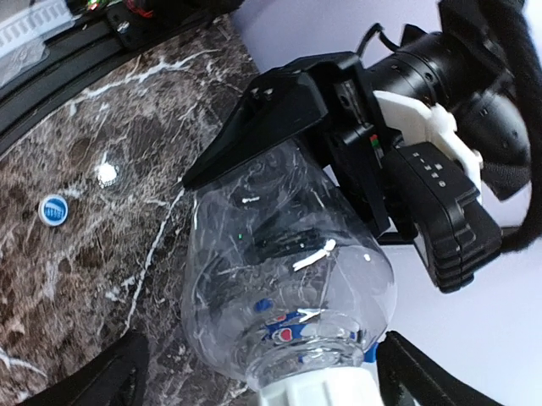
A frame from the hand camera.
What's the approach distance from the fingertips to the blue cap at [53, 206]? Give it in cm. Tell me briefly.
Looks like 15.3 centimetres.
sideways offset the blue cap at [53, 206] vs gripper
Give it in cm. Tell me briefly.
Roughly 21.3 centimetres left.
